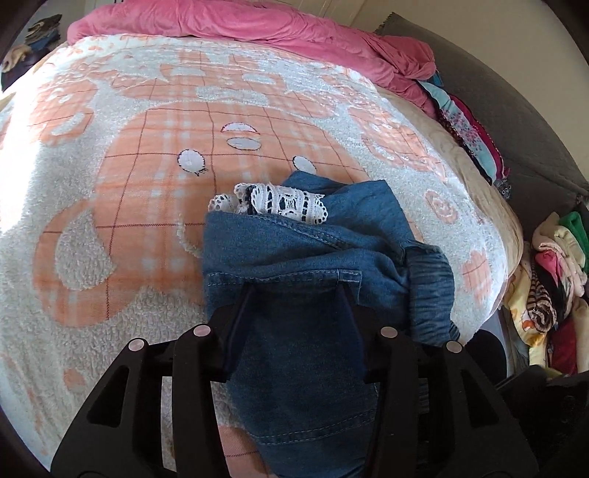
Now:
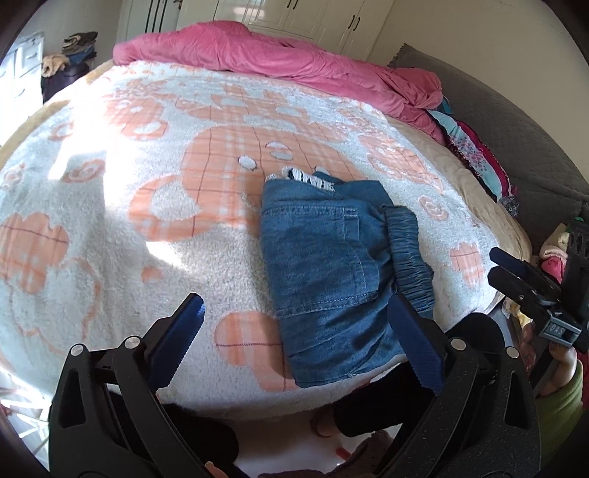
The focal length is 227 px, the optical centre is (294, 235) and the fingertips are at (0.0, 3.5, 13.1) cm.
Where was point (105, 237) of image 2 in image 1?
[17, 321]
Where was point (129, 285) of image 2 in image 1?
[57, 392]
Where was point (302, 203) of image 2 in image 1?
[268, 269]
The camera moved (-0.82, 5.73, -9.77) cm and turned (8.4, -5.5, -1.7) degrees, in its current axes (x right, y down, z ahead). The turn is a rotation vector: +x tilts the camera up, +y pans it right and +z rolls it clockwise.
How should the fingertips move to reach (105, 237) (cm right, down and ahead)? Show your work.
Match in image 1: (17, 321)
Lens distortion: too large to triangulate
Estimated depth ≈ 15.4 cm
Right of the camera ≈ -17.3 cm
Down from the camera ≈ 0.2 cm
Offset = (right, down, depth) - fingertips = (-17.3, 0.2, 15.4) - (0.0, 3.5, 13.1) = (-17.3, -3.3, 2.3) cm
Would closing now pinch that exact spot? no
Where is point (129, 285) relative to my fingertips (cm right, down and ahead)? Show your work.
Match in image 1: (57, 392)
Lens distortion: too large to triangulate
Estimated depth ≈ 14.4 cm
Right of the camera ≈ -13.3 cm
Down from the camera ≈ 4.1 cm
Offset = (right, down, depth) - fingertips = (-13.3, 4.1, 14.4) - (0.0, 3.5, 13.1) = (-13.3, 0.6, 1.3) cm
Would closing now pinch that exact spot? no
